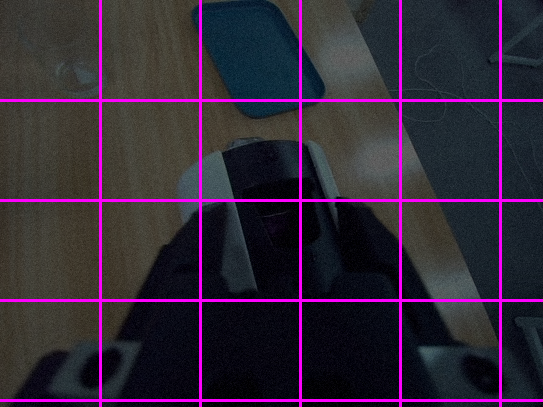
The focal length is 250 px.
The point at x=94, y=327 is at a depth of 27.2 cm.
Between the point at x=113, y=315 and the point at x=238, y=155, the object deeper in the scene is the point at x=113, y=315.
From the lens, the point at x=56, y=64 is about 29.2 cm away.
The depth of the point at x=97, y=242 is 29.8 cm.
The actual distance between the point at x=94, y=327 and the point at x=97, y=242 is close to 9.6 cm.
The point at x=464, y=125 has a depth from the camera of 175.0 cm.
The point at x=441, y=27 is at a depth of 208.0 cm.
